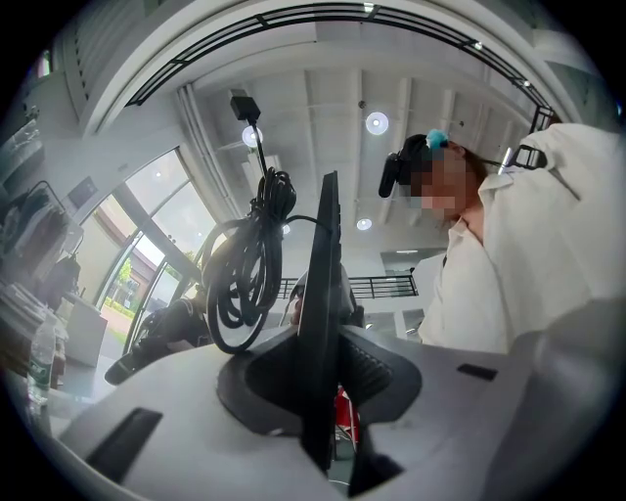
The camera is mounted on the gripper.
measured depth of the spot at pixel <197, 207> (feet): 11.9
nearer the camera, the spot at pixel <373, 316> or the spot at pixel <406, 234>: spot at pixel <373, 316>
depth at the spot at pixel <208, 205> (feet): 13.3
